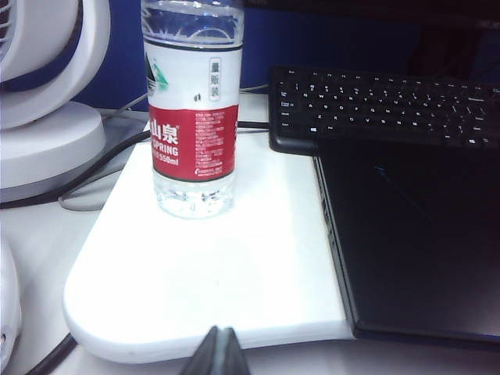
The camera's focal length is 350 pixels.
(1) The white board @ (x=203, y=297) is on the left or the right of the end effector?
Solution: The answer is left.
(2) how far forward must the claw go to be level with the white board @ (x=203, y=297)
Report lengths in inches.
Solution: 3.5 inches.
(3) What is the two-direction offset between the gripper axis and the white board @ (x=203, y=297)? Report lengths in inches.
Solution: It's 0.9 inches to the left and 3.1 inches down.
